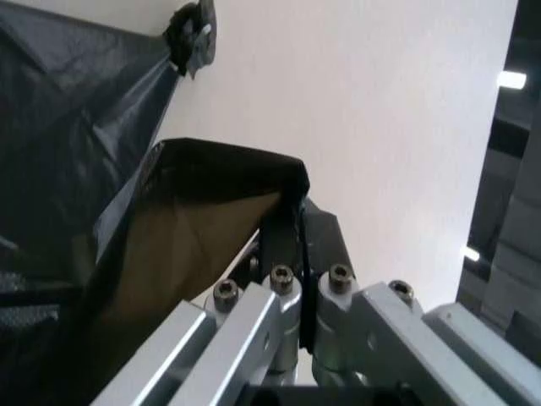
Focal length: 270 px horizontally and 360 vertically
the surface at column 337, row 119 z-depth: 64.3 centimeters.
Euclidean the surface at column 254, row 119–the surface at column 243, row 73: 6.6 centimeters.
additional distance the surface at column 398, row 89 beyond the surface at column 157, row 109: 39.5 centimeters.
